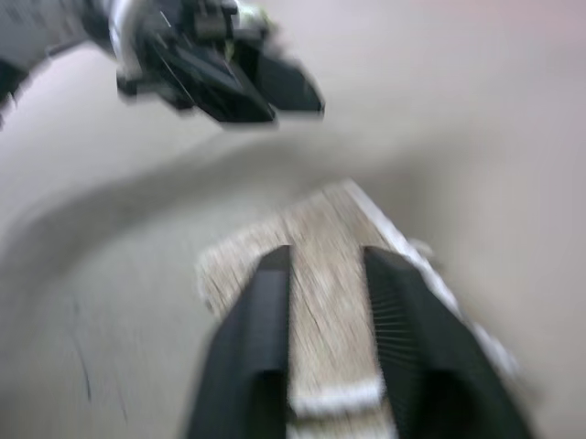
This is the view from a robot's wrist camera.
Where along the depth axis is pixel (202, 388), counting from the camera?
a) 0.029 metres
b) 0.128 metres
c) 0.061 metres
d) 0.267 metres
c

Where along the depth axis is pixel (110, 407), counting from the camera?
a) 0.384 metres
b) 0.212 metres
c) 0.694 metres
b

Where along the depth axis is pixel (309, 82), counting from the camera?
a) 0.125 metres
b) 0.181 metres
b

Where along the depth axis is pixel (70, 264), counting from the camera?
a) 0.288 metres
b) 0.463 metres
a

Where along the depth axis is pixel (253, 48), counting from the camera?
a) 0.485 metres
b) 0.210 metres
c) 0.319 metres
b

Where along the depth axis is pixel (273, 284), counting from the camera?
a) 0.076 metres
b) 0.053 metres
a

